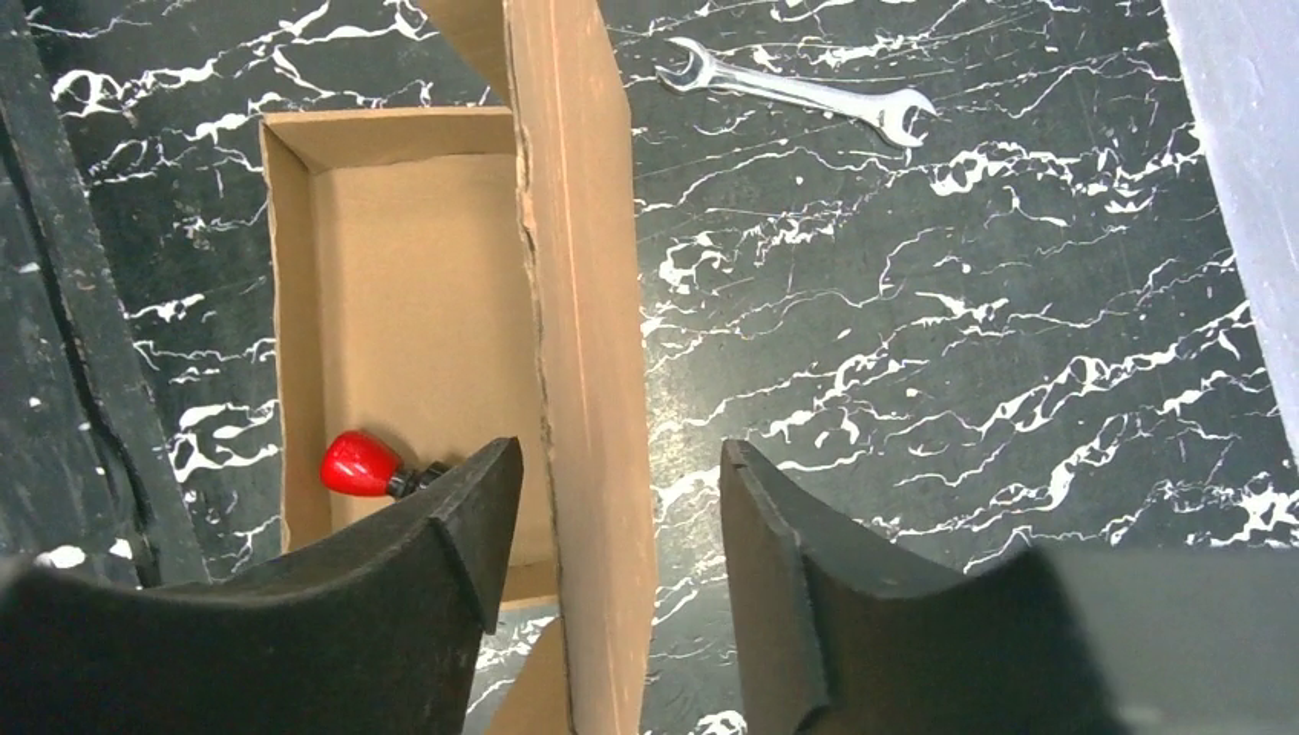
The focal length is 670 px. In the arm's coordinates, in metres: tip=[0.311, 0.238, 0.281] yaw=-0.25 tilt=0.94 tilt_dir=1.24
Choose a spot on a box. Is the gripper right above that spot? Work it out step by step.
Box: at (457, 294)
Going straight down, the gripper lands at: (587, 430)
Error right in the picture ≈ -0.078 m
Error up in the picture ≈ 0.082 m
Picture right, in the arm's axes = (cos(yaw), sin(yaw)) = (cos(-0.25), sin(-0.25)) = (0.969, -0.247)
Picture up, in the arm's axes = (-sin(yaw), cos(yaw)) = (0.247, 0.969)
Move = error right × picture right + error up × picture up = -0.078 × (0.969, -0.247) + 0.082 × (0.247, 0.969) = (-0.055, 0.099) m
Target = tip + move = (0.311, 0.238) + (-0.055, 0.099) = (0.256, 0.337) m
Length of the move = √((-0.055)² + 0.099²) = 0.113 m
Lined up (within 0.02 m)? 0.113 ≥ 0.02, so no
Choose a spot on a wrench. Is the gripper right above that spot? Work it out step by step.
Wrench: at (705, 75)
Going straight down, the gripper lands at: (587, 430)
Error right in the picture ≈ 0.075 m
Error up in the picture ≈ 0.221 m
Picture right, in the arm's axes = (cos(yaw), sin(yaw)) = (cos(-0.25), sin(-0.25)) = (0.969, -0.247)
Picture up, in the arm's axes = (-sin(yaw), cos(yaw)) = (0.247, 0.969)
Move = error right × picture right + error up × picture up = 0.075 × (0.969, -0.247) + 0.221 × (0.247, 0.969) = (0.127, 0.196) m
Target = tip + move = (0.311, 0.238) + (0.127, 0.196) = (0.438, 0.434) m
Length of the move = √(0.127² + 0.196²) = 0.234 m
Lined up (within 0.02 m)? 0.234 ≥ 0.02, so no
